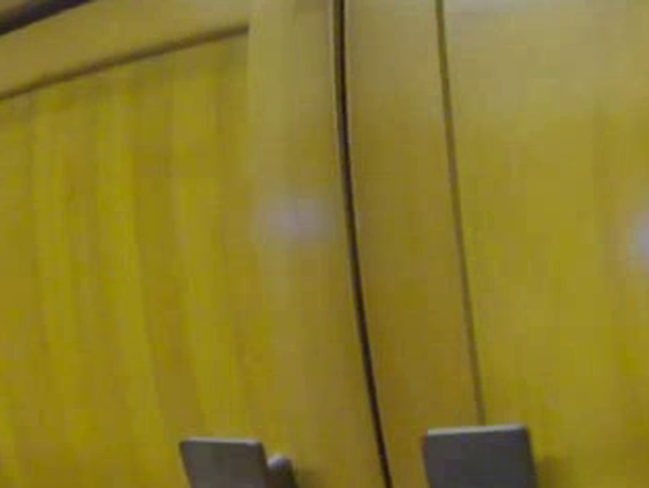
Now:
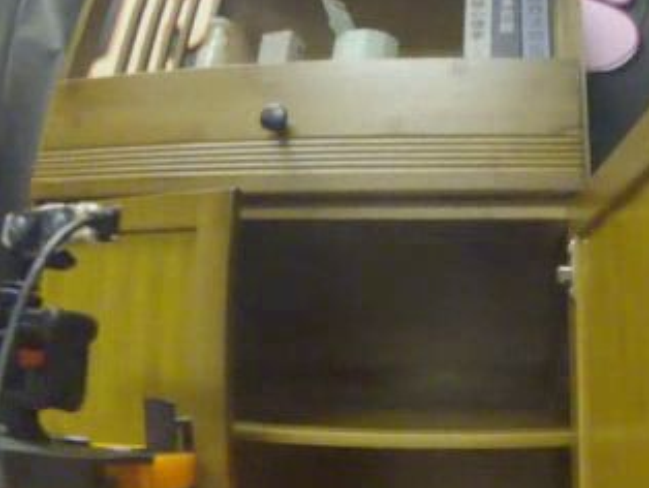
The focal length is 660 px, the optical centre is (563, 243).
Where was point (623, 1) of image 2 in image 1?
out of view
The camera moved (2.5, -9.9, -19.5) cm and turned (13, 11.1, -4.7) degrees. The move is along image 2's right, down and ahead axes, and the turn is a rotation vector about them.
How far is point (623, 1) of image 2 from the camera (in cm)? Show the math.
Match in image 1: out of view, so can't triangulate
Depth by eye ≈ 110.5 cm
